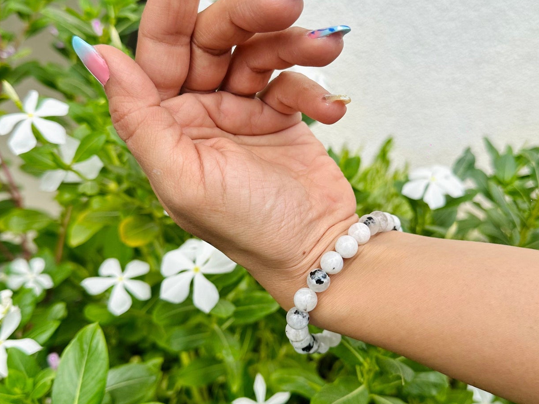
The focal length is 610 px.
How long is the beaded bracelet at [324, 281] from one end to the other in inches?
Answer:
2.7
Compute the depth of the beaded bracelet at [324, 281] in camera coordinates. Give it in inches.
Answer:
9.9
